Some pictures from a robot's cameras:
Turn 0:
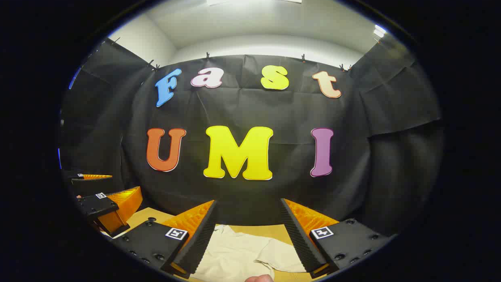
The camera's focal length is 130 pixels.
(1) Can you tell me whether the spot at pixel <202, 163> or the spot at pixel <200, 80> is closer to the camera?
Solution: spot at pixel <202, 163>
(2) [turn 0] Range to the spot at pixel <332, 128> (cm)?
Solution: 67.1
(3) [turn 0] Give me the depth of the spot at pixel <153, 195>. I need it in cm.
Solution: 62.9
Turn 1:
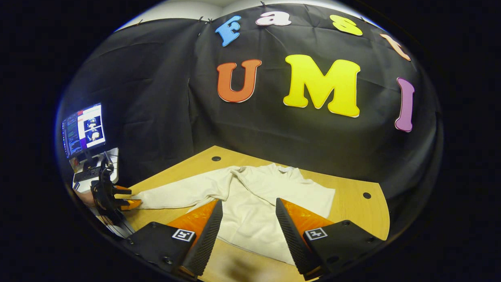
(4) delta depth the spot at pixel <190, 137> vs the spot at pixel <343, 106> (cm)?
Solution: 55.5
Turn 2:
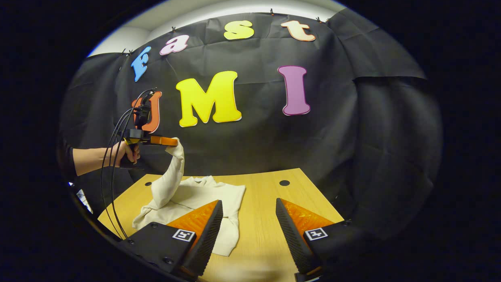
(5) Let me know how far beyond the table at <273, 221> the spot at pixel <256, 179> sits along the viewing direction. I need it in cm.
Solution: 32.4
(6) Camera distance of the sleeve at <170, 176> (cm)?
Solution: 39.5
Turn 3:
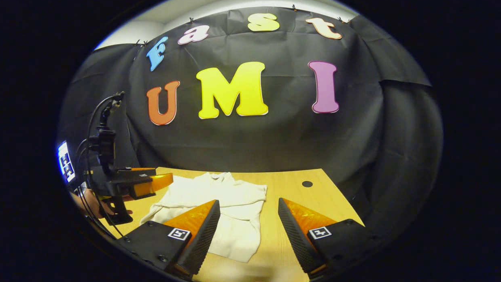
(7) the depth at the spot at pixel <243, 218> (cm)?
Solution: 37.4
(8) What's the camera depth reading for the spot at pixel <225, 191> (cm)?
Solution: 55.9
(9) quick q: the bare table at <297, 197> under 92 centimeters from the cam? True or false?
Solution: true
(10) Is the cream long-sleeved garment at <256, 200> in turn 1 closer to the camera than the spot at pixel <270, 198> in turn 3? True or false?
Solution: true
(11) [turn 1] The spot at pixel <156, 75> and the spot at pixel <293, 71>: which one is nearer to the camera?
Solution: spot at pixel <293, 71>
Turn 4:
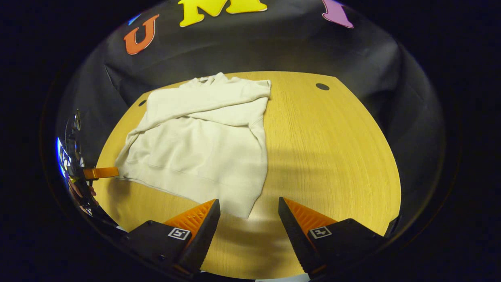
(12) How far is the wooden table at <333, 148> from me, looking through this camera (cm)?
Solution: 24.1
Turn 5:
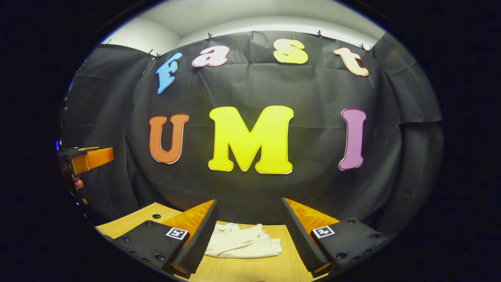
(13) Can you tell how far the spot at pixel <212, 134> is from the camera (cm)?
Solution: 54.8
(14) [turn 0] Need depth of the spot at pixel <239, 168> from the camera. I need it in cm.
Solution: 64.2
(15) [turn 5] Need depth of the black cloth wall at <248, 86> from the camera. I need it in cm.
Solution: 53.8
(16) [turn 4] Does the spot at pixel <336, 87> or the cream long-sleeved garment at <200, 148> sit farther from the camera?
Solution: spot at pixel <336, 87>
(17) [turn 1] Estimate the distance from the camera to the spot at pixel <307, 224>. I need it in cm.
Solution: 8.0
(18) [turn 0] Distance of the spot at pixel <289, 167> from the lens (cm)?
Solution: 63.8
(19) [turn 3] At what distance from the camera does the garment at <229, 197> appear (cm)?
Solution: 51.4
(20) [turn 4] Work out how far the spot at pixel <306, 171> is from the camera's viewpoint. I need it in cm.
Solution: 21.7
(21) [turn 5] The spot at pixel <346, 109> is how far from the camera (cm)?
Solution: 45.0
